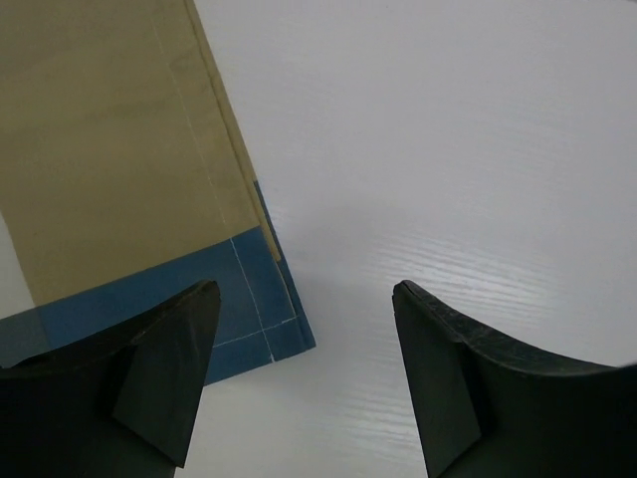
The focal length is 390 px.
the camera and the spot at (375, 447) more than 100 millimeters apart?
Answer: Yes
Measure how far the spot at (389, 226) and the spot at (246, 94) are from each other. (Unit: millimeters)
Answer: ~119 millimeters
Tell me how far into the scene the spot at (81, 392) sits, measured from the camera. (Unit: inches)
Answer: ~2.6 inches
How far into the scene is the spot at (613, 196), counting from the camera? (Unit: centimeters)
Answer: ~24.6 centimeters
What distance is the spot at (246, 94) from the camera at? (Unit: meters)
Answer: ~0.236 meters
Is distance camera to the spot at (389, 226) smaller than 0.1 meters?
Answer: No
